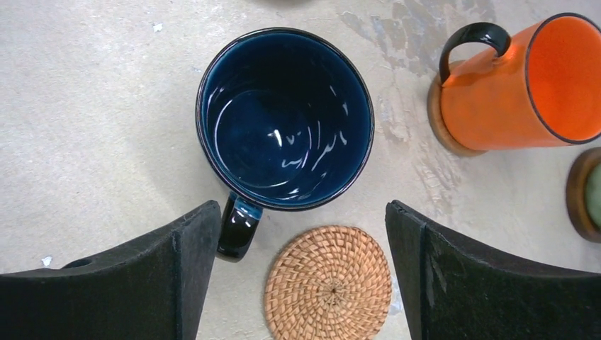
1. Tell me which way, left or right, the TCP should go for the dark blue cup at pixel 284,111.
Left.
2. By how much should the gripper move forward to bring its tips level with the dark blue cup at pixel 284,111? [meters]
0.089 m.
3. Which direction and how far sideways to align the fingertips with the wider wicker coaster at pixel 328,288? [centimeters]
Right: 1.9 cm.
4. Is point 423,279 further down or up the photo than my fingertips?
Down.
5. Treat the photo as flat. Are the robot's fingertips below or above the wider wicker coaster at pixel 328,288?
Above.
